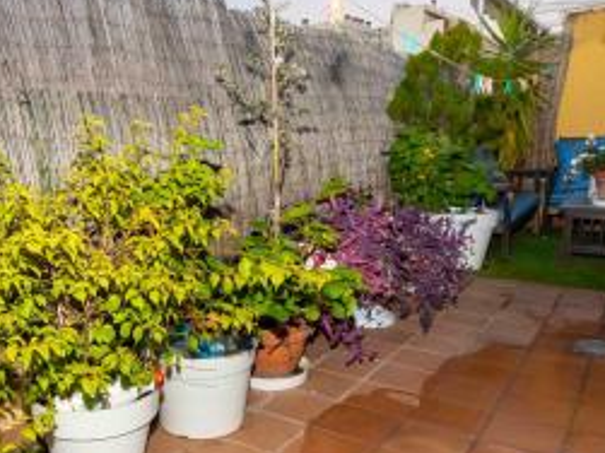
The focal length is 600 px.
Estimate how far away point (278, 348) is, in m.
3.18
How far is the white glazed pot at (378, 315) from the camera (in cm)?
408.2
